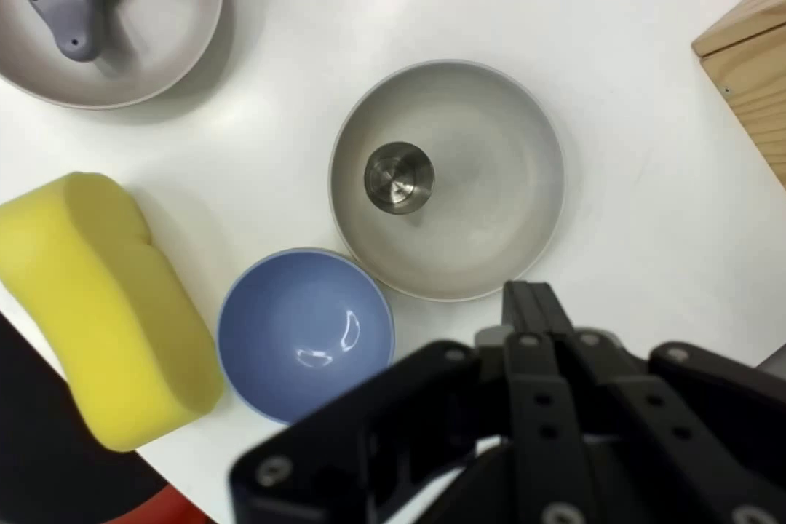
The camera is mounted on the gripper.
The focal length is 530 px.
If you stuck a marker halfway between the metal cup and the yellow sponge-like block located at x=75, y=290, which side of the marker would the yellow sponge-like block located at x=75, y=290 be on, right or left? Left.
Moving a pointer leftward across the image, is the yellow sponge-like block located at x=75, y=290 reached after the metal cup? Yes.
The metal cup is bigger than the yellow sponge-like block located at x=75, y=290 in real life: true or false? False.
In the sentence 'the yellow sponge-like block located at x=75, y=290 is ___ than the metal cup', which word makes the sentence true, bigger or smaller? Bigger.
